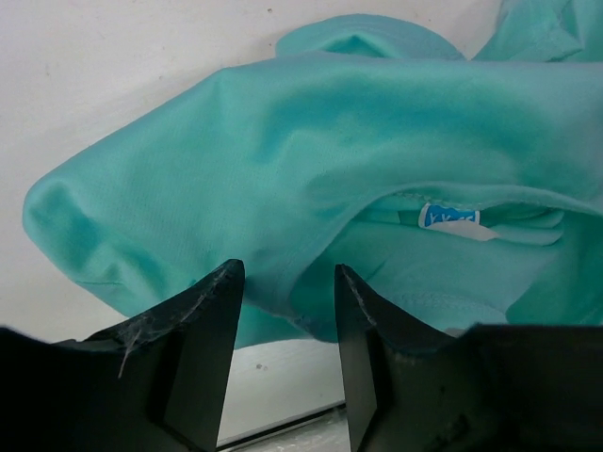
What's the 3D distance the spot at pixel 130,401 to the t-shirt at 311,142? The spot at pixel 130,401 and the t-shirt at 311,142 sit about 13.1 cm from each other.
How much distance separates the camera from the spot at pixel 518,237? The spot at pixel 518,237 has a depth from the camera of 17.0 cm.
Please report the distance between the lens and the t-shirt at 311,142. The estimated depth of the t-shirt at 311,142 from the camera is 16.6 cm.
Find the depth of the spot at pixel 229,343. The spot at pixel 229,343 lies at roughly 12.5 cm from the camera.
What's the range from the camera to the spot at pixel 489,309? Relative to the camera, the spot at pixel 489,309 sits at a depth of 16.3 cm.
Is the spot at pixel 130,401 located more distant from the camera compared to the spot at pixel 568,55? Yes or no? No
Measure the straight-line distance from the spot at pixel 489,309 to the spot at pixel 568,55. Straight-line distance, the spot at pixel 489,309 to the spot at pixel 568,55: 17.4 cm.
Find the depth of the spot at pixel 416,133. From where the picture was taken, the spot at pixel 416,133 is about 16.2 cm away.
